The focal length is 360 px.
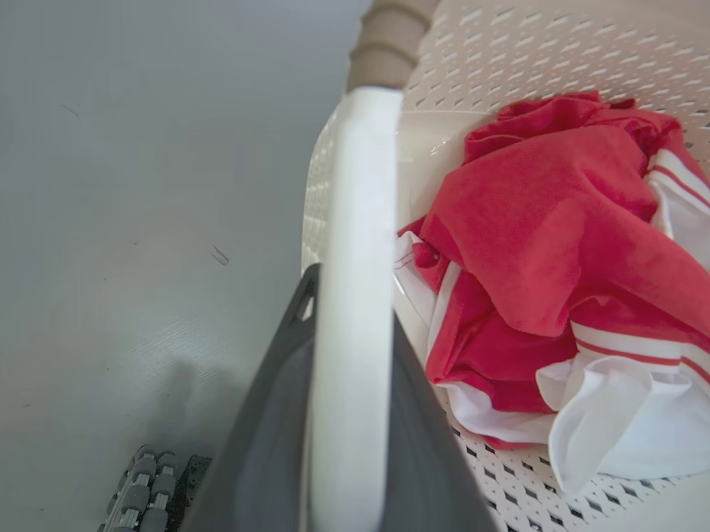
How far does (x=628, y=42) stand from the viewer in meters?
0.17

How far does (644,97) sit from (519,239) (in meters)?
0.12

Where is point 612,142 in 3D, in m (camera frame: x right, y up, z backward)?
(0.119, 0.057, -0.171)

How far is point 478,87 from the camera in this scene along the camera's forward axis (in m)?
0.19

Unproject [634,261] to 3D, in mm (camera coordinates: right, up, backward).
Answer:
(122, 2, -165)

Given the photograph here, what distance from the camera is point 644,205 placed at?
6.79 inches

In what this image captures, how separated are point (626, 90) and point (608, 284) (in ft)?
0.36

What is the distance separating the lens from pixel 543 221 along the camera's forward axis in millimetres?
165

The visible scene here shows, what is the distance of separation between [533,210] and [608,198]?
0.03 metres

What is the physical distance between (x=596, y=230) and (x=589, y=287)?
0.117 feet

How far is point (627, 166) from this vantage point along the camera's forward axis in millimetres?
173

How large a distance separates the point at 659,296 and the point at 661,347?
3.2 centimetres

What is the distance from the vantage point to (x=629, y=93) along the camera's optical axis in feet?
0.66

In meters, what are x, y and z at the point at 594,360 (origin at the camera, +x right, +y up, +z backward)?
(0.121, -0.048, -0.192)

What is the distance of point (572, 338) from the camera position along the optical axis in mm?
204

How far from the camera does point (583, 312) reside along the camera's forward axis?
0.19 meters

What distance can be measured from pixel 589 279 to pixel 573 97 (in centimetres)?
9.6

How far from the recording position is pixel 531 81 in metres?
0.19
